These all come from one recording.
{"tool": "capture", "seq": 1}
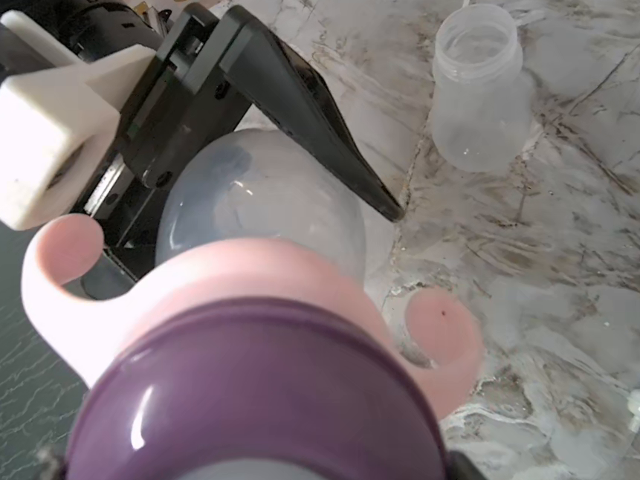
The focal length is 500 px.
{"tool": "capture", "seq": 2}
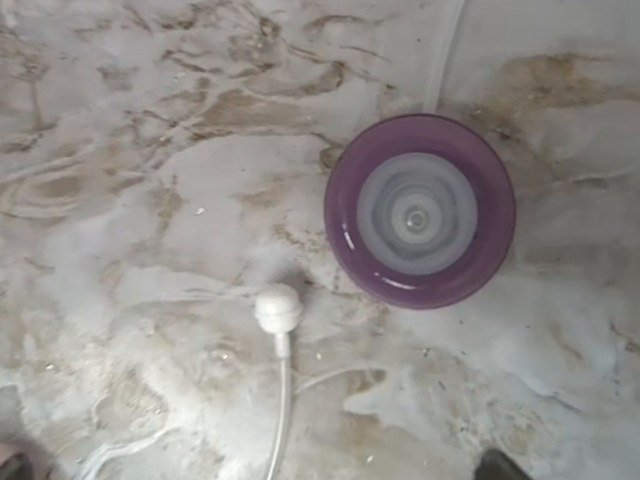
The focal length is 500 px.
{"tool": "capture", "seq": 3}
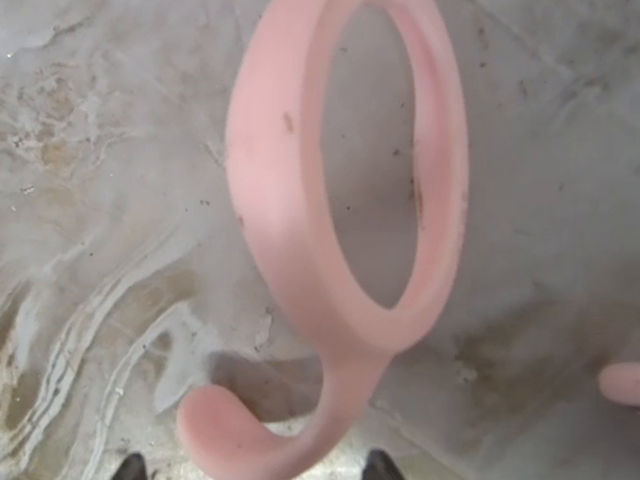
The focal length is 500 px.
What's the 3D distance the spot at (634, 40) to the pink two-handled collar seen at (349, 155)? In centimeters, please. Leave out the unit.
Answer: 6.8
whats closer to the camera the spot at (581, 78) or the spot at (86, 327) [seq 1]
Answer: spot at (86, 327)
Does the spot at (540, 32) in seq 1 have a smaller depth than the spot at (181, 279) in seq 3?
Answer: no
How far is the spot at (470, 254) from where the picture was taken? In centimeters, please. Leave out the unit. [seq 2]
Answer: 17.8
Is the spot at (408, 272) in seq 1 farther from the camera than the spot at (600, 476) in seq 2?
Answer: yes
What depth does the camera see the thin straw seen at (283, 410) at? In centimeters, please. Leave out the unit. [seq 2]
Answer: 21.0
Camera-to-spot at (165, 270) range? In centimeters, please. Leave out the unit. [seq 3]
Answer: 14.0
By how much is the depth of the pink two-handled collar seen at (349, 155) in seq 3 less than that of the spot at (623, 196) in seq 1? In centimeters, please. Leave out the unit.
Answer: 29.6
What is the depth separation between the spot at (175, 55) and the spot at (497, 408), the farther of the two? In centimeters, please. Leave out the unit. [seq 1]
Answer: 22.7
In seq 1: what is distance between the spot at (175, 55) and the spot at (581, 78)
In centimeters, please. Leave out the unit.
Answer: 41.1
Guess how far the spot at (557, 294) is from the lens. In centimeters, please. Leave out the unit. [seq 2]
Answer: 19.8
